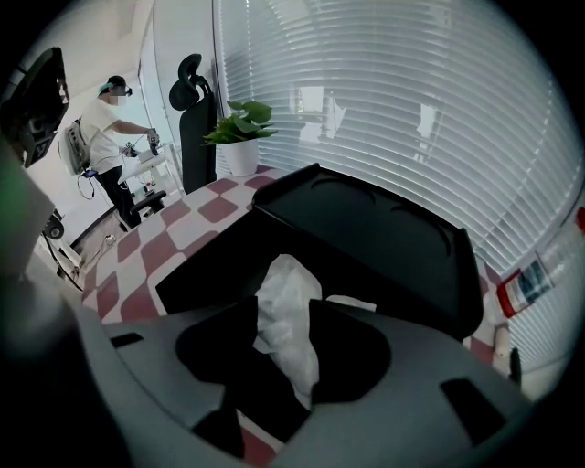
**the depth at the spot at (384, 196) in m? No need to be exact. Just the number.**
0.17

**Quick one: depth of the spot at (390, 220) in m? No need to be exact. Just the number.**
0.14

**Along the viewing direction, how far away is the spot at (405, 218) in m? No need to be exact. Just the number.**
0.14

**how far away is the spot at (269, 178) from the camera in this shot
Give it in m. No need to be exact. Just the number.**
0.37

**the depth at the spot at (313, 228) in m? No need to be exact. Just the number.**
0.13

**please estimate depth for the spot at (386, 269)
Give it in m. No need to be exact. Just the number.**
0.10

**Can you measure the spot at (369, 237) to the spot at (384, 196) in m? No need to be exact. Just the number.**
0.09

